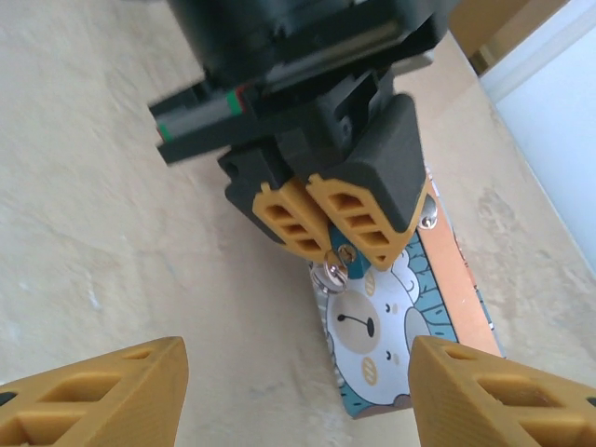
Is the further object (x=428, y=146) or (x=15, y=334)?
(x=428, y=146)

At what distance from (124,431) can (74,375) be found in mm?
17

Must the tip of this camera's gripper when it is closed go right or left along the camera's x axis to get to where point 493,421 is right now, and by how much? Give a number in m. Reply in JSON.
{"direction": "right", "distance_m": 0.030}

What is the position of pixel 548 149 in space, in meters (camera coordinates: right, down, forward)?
(0.434, -0.123, 0.623)

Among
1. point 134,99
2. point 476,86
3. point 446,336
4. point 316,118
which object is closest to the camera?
point 316,118

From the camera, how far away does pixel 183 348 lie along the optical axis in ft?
0.305

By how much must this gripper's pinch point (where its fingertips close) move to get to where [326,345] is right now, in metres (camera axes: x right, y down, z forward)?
(0.022, 0.057, 0.176)

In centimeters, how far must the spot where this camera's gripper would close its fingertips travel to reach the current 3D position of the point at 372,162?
5.6

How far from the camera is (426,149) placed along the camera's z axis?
44.9 cm

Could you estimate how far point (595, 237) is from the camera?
578 mm

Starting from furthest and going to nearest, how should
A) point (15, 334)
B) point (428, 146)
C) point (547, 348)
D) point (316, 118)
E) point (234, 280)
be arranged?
1. point (428, 146)
2. point (547, 348)
3. point (234, 280)
4. point (15, 334)
5. point (316, 118)

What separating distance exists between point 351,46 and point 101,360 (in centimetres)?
9.1

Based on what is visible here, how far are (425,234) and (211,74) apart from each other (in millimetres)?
118

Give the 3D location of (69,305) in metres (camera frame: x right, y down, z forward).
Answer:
(-0.128, 0.048, 0.205)

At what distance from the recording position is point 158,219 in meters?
0.252

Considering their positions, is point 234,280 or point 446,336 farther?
point 234,280

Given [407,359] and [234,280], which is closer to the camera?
[407,359]

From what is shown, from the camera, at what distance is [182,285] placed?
240mm

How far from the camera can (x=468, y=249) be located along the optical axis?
0.400 metres

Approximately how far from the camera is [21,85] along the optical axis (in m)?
0.250

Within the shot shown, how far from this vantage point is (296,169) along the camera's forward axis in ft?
0.376

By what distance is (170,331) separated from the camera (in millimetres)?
224

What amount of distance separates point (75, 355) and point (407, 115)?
204 mm

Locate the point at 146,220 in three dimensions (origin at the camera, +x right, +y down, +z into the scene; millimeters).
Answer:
(-101, -1, 248)

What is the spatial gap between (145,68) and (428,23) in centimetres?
27.5

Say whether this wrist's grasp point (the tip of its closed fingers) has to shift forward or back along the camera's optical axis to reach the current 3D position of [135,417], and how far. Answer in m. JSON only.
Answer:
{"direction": "back", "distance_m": 0.026}

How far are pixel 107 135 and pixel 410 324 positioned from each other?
0.237 metres
